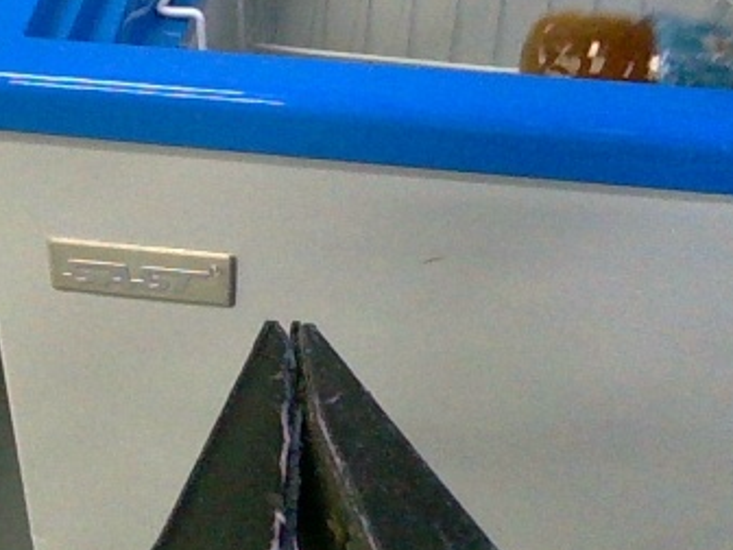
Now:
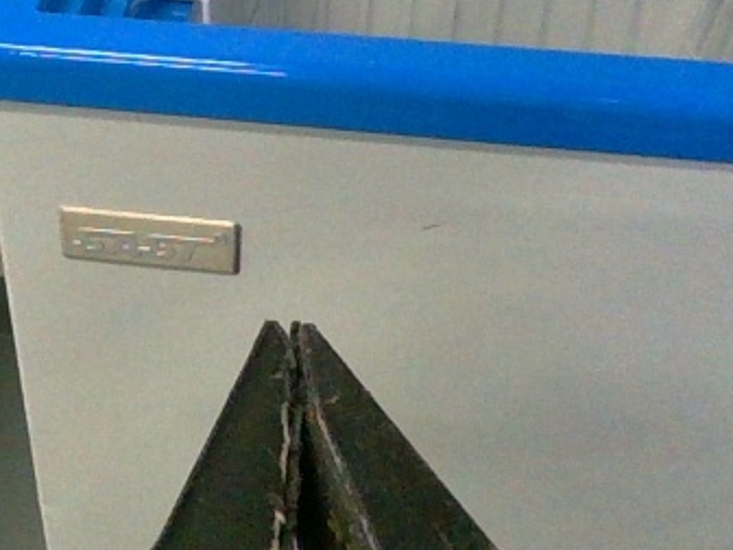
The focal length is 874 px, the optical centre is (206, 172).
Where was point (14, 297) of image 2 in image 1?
[2, 328]
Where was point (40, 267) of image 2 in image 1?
[28, 298]
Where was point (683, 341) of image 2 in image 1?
[695, 376]
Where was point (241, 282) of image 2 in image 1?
[236, 314]
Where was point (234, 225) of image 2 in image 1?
[229, 258]
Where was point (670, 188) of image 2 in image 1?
[683, 221]
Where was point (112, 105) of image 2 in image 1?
[102, 135]
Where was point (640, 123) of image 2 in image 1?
[652, 155]
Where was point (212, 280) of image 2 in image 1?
[207, 312]
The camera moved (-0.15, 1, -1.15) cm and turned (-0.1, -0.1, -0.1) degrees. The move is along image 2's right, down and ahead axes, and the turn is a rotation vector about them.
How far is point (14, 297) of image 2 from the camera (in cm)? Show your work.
In image 1: (2, 328)
Lens distortion: small
Corrected for the turn = (2, 328) rotated by (0.1, 0.1, 0.1) degrees = (3, 326)
Parallax in y = 326 - 297 = 29 px
Pixels from centre = 326 - 172 = 154 px
Depth = (focal length · move down - pixels from centre · move ahead) / parallax = (874 · 1 - 154 · (-1.15)) / 29 = (874 - (-177.1)) / 29 = 1051.1 / 29 = 36.2 cm
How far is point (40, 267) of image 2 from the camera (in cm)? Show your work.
In image 1: (28, 298)
Lens distortion: small
Corrected for the turn = (28, 298) rotated by (0.1, 0.1, 0.1) degrees = (29, 296)
Parallax in y = 296 - 267 = 29 px
Pixels from centre = 296 - 172 = 124 px
Depth = (focal length · move down - pixels from centre · move ahead) / parallax = (874 · 1 - 124 · (-1.15)) / 29 = (874 - (-142.6)) / 29 = 1016.6 / 29 = 35.1 cm
